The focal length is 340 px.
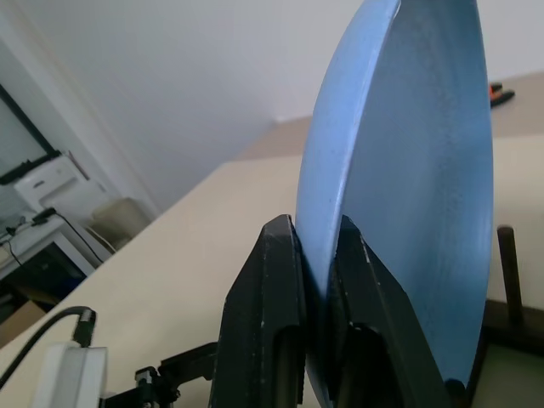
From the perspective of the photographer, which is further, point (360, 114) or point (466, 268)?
point (466, 268)

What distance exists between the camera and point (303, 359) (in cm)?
6.0

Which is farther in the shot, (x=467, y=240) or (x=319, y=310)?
(x=467, y=240)

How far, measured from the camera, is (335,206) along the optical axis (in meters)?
0.07

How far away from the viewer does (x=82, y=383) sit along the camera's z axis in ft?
0.56

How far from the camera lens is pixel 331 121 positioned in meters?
0.07

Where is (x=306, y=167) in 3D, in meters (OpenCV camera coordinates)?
(0.009, -0.008, 0.077)

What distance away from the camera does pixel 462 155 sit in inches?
7.73

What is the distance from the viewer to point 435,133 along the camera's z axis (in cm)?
18.0

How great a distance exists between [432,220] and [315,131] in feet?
0.48

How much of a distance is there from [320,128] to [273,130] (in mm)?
780

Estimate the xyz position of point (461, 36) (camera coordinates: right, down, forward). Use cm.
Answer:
(9.1, -7.8, 15.5)

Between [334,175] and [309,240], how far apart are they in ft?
0.05

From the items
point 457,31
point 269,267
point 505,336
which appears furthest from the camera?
point 505,336

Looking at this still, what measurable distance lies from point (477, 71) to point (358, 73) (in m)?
0.14

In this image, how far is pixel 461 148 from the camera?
0.637ft

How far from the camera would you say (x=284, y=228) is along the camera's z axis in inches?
3.02

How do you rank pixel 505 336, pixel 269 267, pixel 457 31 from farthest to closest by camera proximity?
pixel 505 336 → pixel 457 31 → pixel 269 267

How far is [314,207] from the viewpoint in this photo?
2.78 inches

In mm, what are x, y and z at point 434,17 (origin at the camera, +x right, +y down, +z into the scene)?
(71, -79, 141)

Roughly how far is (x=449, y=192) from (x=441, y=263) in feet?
0.14

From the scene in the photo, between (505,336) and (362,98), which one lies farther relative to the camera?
(505,336)

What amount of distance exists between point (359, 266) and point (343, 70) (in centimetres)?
4.3
